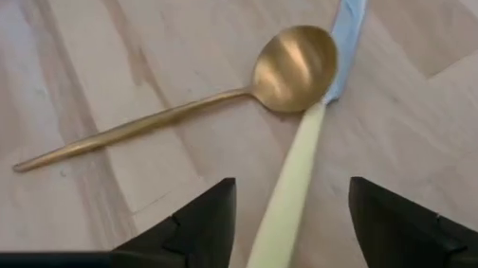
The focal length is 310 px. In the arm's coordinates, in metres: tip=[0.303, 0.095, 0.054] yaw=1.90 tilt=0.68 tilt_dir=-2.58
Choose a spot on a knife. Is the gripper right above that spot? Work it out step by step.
Knife: at (278, 229)
Spot straight below the gripper: (303, 203)
Gap right in the image: about -0.013 m
Gap up in the image: about -0.014 m
Image right, in the arm's axes = (cos(yaw), sin(yaw)) = (cos(1.90), sin(1.90)) = (-0.323, 0.946)
Image up, in the arm's axes = (-sin(yaw), cos(yaw)) = (-0.946, -0.323)
Move = gap right * image right + gap up * image up = -0.013 * (-0.323, 0.946) + (-0.014) * (-0.946, -0.323) = (0.017, -0.008) m
Goal = tip + move = (0.303, 0.095) + (0.017, -0.008) = (0.320, 0.087) m
Distance to move = sqrt(0.017^2 + (-0.008)^2) = 0.019 m
Lined up (within 0.02 m)? 0.019 < 0.02, so yes
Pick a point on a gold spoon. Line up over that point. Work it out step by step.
Gold spoon: at (295, 67)
Spot straight below the gripper: (303, 203)
Gap right in the image: about -0.001 m
Gap up in the image: about 0.075 m
Image right, in the arm's axes = (cos(yaw), sin(yaw)) = (cos(1.90), sin(1.90)) = (-0.323, 0.946)
Image up, in the arm's axes = (-sin(yaw), cos(yaw)) = (-0.946, -0.323)
Move = gap right * image right + gap up * image up = -0.001 * (-0.323, 0.946) + 0.075 * (-0.946, -0.323) = (-0.071, -0.025) m
Goal = tip + move = (0.303, 0.095) + (-0.071, -0.025) = (0.232, 0.070) m
Distance to move = sqrt((-0.071)^2 + (-0.025)^2) = 0.075 m
Lined up before the move (within 0.02 m)? 0.075 >= 0.02, so no
